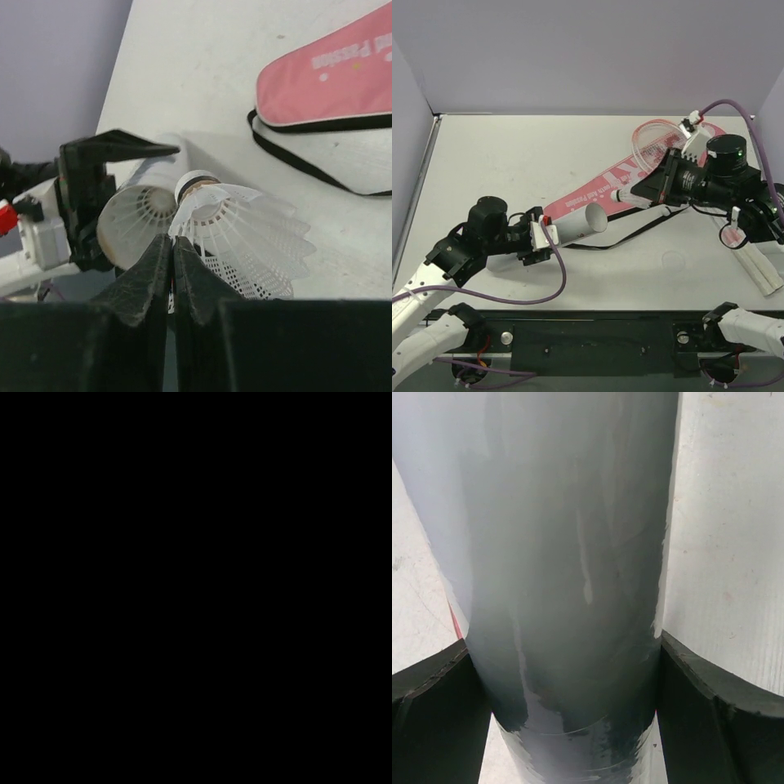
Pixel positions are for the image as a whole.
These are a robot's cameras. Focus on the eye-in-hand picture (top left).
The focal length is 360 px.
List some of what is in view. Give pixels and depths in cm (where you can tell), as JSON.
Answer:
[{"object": "white shuttlecock", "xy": [242, 231]}, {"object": "pink cover", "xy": [389, 74], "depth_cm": 41.4}]

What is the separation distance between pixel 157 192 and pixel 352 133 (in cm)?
28.6

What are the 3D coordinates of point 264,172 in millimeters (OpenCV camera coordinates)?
(99, -34, 525)

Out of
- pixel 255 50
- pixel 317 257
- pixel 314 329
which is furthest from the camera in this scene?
pixel 255 50

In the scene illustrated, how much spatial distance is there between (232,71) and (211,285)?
1.749 feet

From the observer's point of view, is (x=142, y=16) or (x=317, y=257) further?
(x=142, y=16)

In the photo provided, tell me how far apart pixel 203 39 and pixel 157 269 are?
0.591 m

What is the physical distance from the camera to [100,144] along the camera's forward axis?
1.092ft

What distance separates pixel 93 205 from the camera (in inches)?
14.43

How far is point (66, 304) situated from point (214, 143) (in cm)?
56.6

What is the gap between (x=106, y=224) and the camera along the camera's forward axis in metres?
0.261

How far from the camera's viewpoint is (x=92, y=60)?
766mm

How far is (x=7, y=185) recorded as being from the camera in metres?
0.341

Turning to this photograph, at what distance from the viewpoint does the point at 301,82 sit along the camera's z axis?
1.572 ft

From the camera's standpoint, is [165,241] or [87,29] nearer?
[165,241]

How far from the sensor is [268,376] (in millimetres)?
30

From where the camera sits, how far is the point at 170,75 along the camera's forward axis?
66.1 cm

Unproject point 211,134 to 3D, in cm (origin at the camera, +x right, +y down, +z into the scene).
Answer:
(2.5, -10.3, 59.3)
